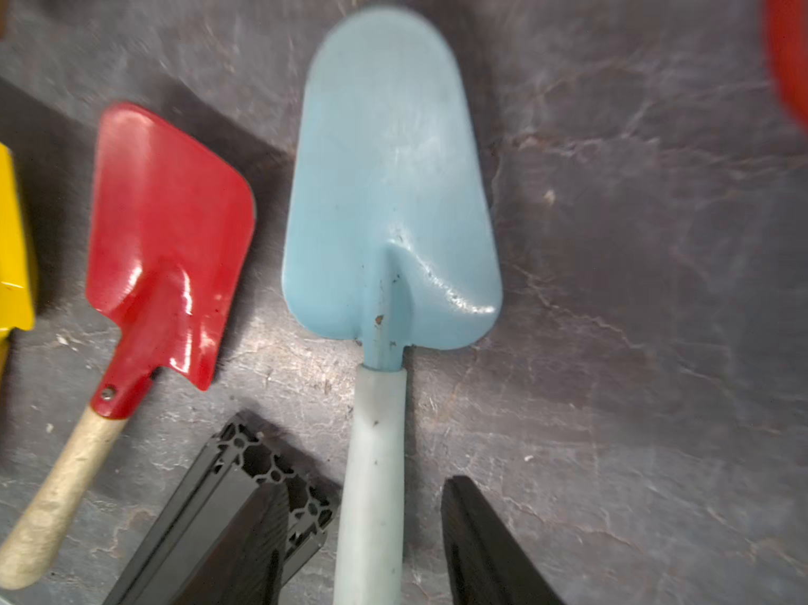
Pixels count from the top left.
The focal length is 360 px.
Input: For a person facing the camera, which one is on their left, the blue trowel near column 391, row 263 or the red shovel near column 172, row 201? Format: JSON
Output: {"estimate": "the blue trowel"}
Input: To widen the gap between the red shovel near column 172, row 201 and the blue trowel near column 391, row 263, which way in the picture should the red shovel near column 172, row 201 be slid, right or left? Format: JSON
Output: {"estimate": "left"}
